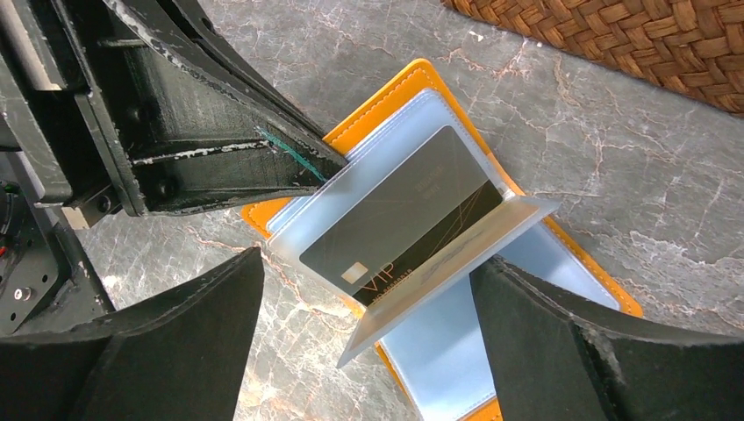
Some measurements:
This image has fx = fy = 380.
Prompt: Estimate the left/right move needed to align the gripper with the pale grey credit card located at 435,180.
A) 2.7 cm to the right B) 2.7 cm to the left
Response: A) 2.7 cm to the right

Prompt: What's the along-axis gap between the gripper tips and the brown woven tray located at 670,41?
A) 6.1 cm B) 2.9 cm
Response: A) 6.1 cm

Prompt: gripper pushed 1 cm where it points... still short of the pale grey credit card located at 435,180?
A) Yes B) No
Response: A) Yes

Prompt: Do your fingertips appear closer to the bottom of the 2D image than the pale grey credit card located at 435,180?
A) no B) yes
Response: B) yes

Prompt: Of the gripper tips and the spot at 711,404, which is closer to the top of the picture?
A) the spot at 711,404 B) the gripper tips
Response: B) the gripper tips

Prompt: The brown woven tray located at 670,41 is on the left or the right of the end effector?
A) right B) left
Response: A) right

